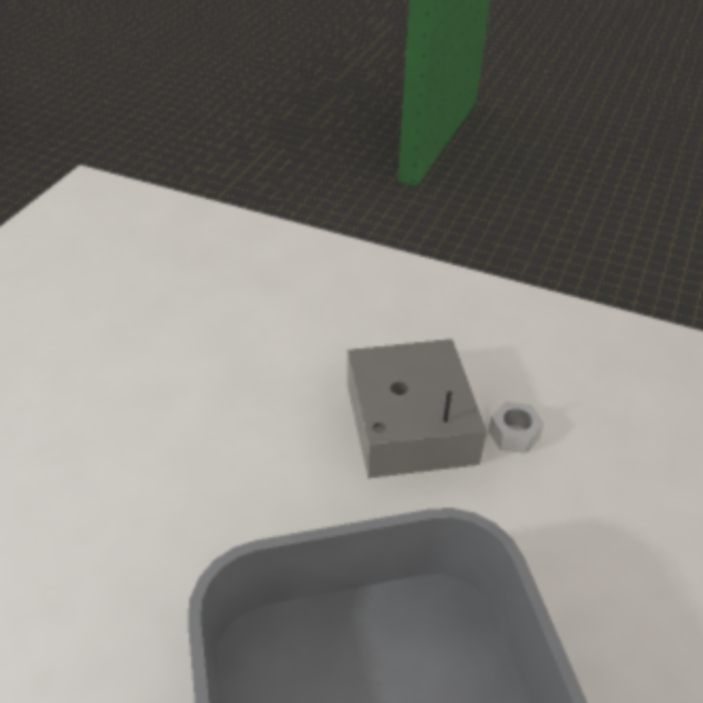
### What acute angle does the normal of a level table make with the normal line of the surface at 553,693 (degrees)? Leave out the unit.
90

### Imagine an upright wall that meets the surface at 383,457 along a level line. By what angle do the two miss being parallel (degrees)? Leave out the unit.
0

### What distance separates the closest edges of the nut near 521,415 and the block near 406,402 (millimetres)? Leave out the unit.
17

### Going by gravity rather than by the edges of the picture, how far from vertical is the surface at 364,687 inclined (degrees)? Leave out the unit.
90

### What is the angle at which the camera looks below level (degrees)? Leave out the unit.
44

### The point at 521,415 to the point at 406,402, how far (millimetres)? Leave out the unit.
107

